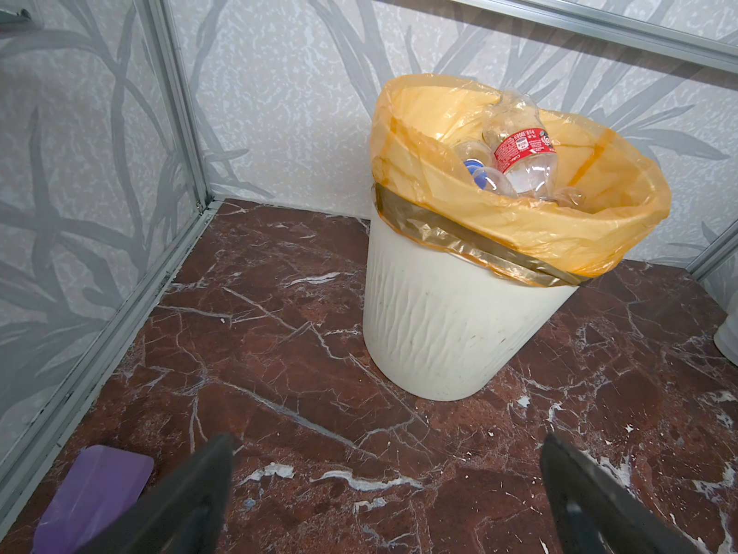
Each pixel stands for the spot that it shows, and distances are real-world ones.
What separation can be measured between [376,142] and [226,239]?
0.41m

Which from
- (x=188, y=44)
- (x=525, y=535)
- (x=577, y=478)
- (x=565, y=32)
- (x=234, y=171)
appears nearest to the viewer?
(x=577, y=478)

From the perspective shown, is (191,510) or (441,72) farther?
(441,72)

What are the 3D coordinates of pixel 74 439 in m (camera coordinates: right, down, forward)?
(-0.309, 0.160, 0.344)

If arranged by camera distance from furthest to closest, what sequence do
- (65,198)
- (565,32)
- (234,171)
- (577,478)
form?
1. (234,171)
2. (565,32)
3. (65,198)
4. (577,478)

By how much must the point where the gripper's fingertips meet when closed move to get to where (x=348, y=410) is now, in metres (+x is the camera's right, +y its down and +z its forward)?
(-0.031, 0.109, 0.304)

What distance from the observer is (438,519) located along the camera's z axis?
33.3 cm

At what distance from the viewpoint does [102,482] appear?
0.994 feet

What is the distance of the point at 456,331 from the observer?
306 millimetres

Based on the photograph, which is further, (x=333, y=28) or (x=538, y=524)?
(x=333, y=28)

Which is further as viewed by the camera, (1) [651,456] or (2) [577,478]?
(1) [651,456]

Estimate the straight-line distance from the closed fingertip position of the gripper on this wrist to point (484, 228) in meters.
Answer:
0.17

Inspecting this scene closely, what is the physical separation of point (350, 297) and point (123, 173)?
384 millimetres

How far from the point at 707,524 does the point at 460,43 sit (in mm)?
706

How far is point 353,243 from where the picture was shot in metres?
0.62

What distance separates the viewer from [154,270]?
568mm

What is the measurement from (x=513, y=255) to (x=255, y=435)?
334 mm

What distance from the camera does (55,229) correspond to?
1.299 feet

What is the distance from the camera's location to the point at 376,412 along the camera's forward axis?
401 millimetres

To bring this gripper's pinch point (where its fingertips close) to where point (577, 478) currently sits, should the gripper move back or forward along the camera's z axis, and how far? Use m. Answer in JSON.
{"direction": "back", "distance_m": 0.021}

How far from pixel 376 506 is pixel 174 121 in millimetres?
644

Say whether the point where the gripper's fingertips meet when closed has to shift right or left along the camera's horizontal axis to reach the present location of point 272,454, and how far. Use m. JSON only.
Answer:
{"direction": "left", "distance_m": 0.112}

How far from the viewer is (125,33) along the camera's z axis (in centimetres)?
45.3

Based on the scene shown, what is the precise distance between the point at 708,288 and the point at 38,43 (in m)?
1.29

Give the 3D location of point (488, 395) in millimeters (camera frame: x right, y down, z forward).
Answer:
(173, 159, 437)

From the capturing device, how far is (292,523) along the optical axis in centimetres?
31.7

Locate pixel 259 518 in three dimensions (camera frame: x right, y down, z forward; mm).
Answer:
(-108, 225, 317)
